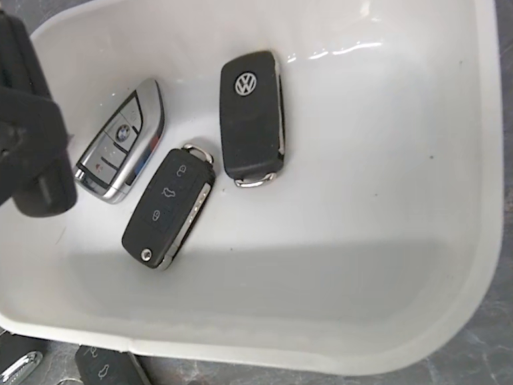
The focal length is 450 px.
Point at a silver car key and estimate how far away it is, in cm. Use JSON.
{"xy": [123, 146], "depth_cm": 27.6}
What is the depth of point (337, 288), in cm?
21.2
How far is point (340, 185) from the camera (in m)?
0.22
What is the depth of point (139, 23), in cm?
24.9
